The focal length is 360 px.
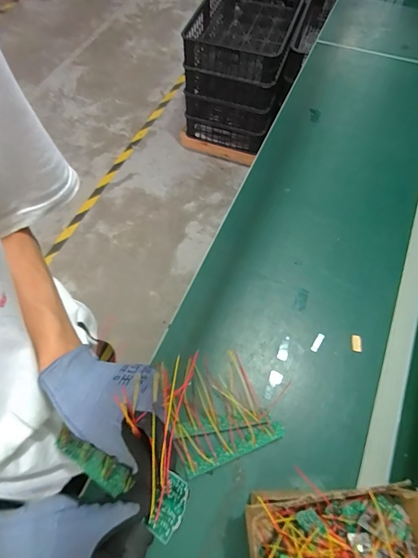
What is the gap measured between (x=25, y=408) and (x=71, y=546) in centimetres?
13.0

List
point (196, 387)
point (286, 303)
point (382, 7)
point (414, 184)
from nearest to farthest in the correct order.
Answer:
point (196, 387)
point (286, 303)
point (414, 184)
point (382, 7)

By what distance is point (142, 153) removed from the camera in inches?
73.90

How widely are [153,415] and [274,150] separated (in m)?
0.849

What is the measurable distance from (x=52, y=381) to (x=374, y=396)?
1.865 ft

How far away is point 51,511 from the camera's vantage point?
12.13 inches

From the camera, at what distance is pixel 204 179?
6.012 ft

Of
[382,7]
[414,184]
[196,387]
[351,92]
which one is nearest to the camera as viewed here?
[196,387]

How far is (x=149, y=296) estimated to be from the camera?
156.7cm

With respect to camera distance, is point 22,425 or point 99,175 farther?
point 99,175

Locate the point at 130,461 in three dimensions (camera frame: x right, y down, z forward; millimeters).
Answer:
(-70, 159, 336)

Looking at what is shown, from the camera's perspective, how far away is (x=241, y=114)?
60.43 inches

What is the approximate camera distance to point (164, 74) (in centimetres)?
216.5

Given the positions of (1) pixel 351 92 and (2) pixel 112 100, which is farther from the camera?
(2) pixel 112 100

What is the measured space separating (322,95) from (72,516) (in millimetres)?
1143

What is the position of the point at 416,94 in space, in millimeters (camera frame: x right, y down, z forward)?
(590, -530, 986)

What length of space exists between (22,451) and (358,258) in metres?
0.699

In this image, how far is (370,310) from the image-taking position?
2.435ft

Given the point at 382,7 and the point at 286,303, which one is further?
the point at 382,7

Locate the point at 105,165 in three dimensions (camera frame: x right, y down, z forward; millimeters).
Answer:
(-568, -628, 1880)

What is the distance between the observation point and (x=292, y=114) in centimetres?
103.5

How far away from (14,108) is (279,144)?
2.733 feet

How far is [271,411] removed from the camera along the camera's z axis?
0.681 m
